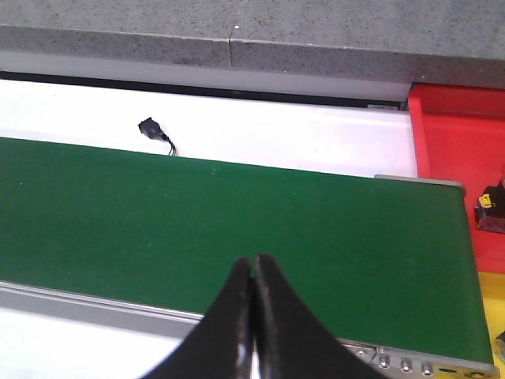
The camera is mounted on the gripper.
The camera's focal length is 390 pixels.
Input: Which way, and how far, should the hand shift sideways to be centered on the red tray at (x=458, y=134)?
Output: right 24.7 cm
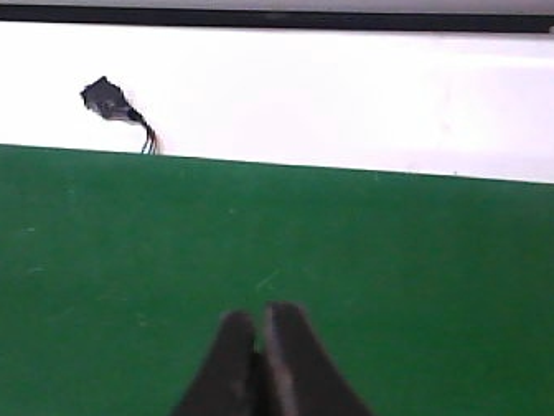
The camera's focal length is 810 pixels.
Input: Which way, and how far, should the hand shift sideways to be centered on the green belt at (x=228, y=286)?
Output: left 1.6 cm
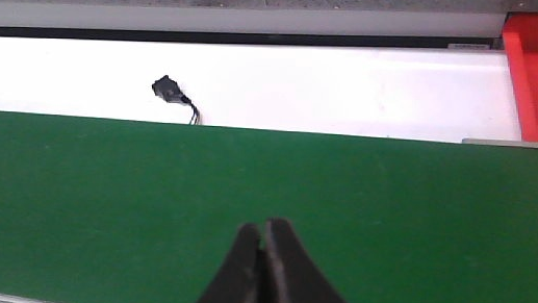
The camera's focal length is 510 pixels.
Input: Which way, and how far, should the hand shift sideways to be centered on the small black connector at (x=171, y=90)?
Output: left 9.4 cm
